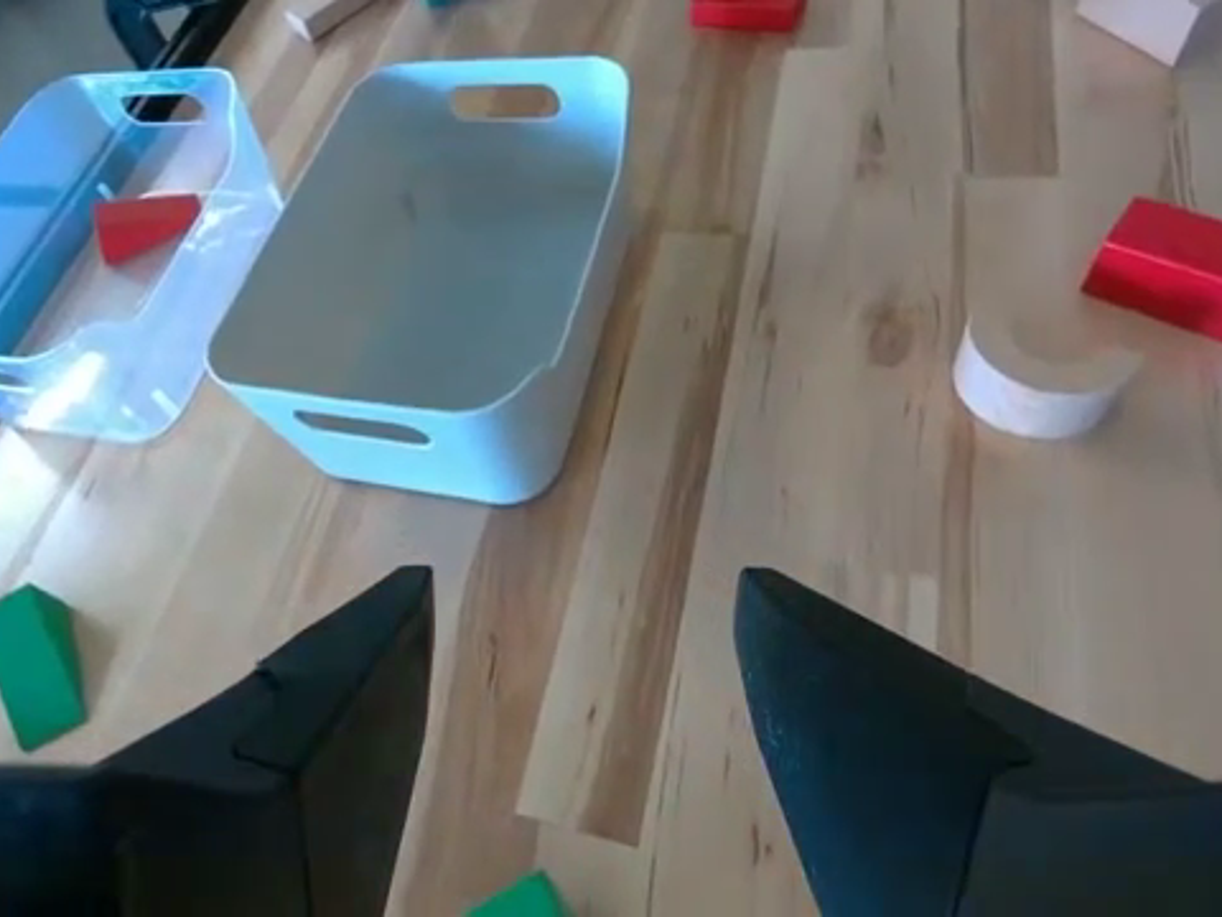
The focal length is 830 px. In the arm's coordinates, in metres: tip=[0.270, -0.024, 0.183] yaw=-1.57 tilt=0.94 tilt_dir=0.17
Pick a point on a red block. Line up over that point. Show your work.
Red block: at (1205, 271)
Where the gripper would land: (693, 843)
Offset right in the image ≈ 0.213 m
Offset up in the image ≈ 0.185 m
Image right, in the arm's axes = (cos(yaw), sin(yaw)) = (cos(-1.57), sin(-1.57)) = (0.001, -1.000)
Image up, in the arm's axes = (-sin(yaw), cos(yaw)) = (1.000, 0.001)
Move = offset right × image right + offset up × image up = 0.213 × (0.001, -1.000) + 0.185 × (1.000, 0.001) = (0.185, -0.213) m
New position = tip + move = (0.270, -0.024) + (0.185, -0.213) = (0.455, -0.237) m
Distance to move = √(0.185² + (-0.213)²) = 0.282 m
Lined up before the move (within 0.02 m)? 0.282 ≥ 0.02, so no
